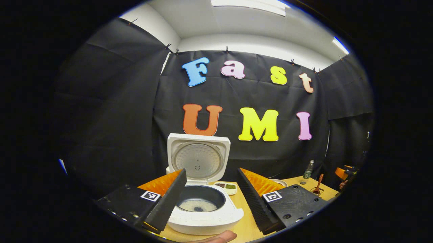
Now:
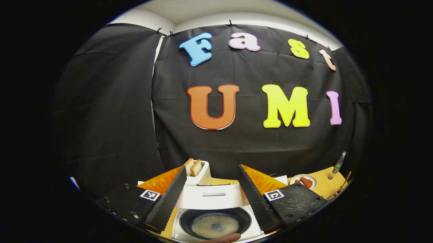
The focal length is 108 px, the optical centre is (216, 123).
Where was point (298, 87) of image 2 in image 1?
[270, 110]
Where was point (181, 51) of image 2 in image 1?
[182, 71]
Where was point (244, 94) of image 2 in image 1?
[225, 113]
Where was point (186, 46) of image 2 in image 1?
[187, 68]
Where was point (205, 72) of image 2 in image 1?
[198, 92]
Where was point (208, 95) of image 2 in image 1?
[199, 112]
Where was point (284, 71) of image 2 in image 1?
[261, 96]
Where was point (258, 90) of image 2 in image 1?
[237, 111]
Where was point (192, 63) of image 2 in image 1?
[190, 84]
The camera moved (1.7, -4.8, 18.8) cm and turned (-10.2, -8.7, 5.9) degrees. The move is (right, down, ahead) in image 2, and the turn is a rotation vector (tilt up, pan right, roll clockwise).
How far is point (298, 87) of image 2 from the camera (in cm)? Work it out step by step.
Same point in image 1: (270, 110)
Lens distortion: too large to triangulate
Estimated depth ≈ 51.7 cm
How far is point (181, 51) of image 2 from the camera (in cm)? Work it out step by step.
Same point in image 1: (182, 71)
Lens distortion: too large to triangulate
Estimated depth ≈ 61.1 cm
